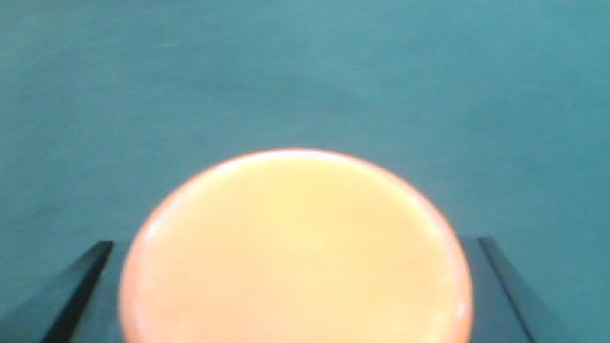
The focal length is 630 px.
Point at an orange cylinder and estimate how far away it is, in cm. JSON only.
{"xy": [295, 301], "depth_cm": 8.3}
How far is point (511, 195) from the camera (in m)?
0.54
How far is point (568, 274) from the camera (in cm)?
48.0
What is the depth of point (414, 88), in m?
0.64
